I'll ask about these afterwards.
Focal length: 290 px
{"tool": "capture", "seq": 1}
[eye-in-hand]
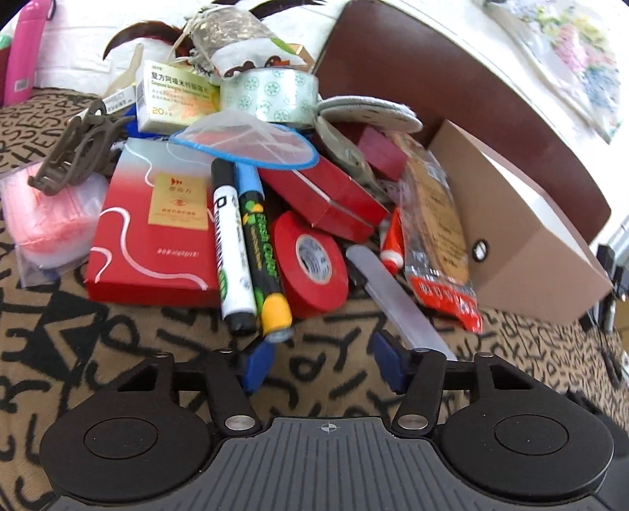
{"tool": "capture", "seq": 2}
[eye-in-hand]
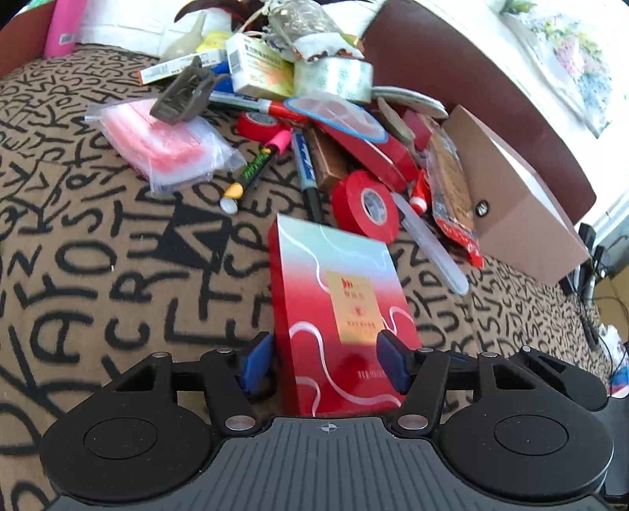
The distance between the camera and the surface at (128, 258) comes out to 14.7cm.
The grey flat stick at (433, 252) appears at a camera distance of 30.0cm.
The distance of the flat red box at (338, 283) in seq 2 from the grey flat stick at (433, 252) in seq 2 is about 16.6cm.
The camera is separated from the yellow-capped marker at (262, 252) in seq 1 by 15.7cm.
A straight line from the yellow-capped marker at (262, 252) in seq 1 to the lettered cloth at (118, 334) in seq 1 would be 9.6cm long.
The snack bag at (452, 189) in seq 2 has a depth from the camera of 34.4cm.
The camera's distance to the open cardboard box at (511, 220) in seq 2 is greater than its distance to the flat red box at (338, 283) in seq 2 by 15.4cm.
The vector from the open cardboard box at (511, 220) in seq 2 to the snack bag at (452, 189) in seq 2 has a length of 9.3cm.
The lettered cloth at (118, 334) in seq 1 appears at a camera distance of 12.9cm.
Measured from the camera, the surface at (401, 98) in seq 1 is 37.5cm away.
